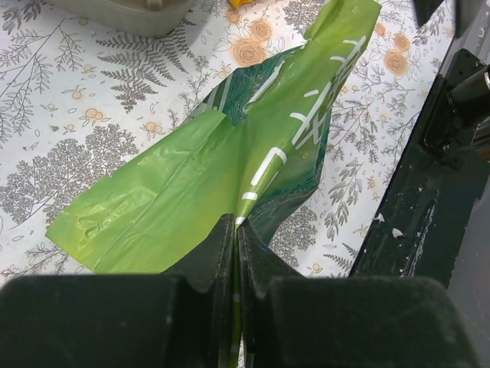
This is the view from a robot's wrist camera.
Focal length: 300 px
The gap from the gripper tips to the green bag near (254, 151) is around 3.6 centimetres.
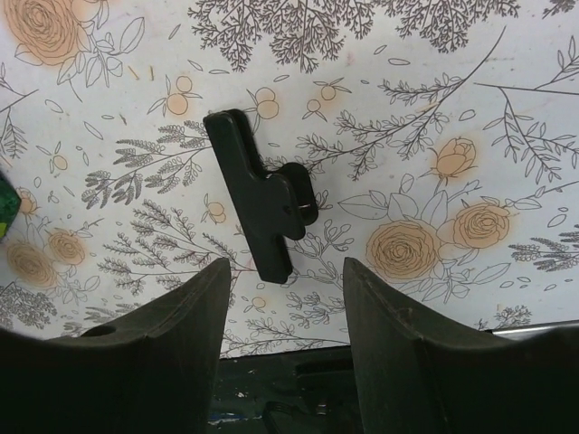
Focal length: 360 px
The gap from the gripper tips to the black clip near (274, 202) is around 4.0 centimetres.
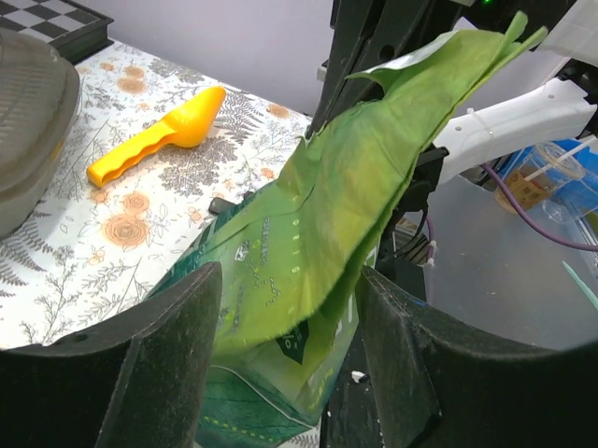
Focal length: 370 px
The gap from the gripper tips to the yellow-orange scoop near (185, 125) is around 36.9 centimetres.
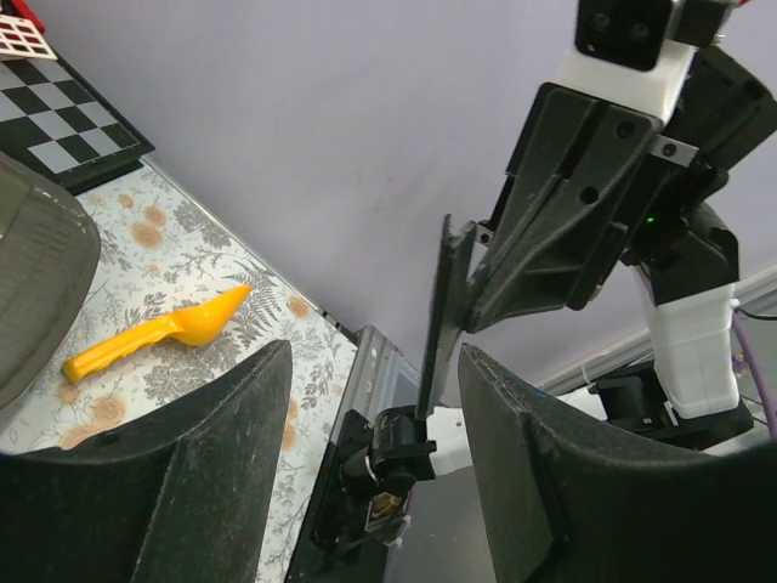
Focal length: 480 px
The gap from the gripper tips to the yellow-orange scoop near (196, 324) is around 42.8 centimetres.
